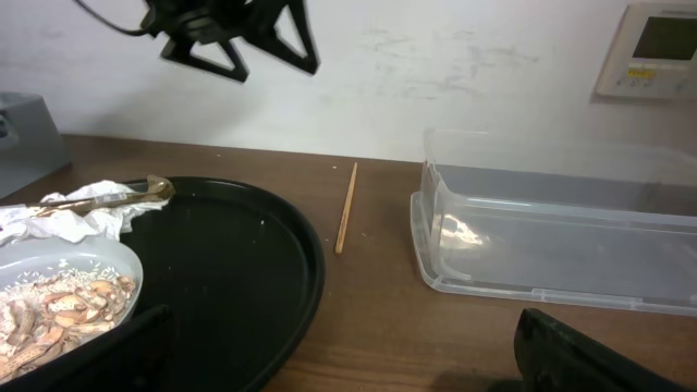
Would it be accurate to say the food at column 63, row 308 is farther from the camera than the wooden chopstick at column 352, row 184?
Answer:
no
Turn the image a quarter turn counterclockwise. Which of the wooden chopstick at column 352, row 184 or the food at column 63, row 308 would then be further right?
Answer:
the food
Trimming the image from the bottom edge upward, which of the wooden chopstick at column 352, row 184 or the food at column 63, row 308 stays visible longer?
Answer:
the wooden chopstick
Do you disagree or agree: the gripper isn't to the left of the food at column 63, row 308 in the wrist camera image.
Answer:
agree
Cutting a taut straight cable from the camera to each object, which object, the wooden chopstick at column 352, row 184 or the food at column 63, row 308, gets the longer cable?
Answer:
the wooden chopstick
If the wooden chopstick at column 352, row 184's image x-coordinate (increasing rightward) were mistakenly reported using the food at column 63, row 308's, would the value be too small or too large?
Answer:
too small
